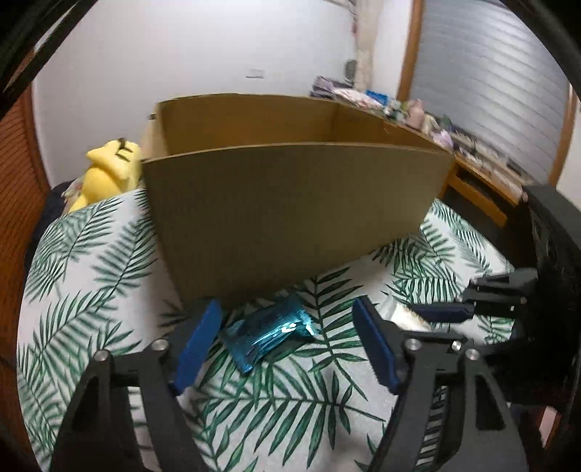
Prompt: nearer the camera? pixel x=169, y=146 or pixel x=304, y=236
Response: Of pixel x=169, y=146 and pixel x=304, y=236, the camera is closer to pixel x=304, y=236.

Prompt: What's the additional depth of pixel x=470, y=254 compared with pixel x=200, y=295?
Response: From the viewpoint, pixel x=470, y=254 is farther than pixel x=200, y=295 by approximately 12.8 cm.

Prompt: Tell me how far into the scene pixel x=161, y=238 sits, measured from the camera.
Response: The z-distance from the camera to pixel x=161, y=238 is 9.2 cm.

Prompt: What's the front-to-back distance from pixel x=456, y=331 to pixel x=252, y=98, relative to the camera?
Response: Subtracting the depth of pixel x=456, y=331 from that of pixel x=252, y=98 gives 10.7 cm.

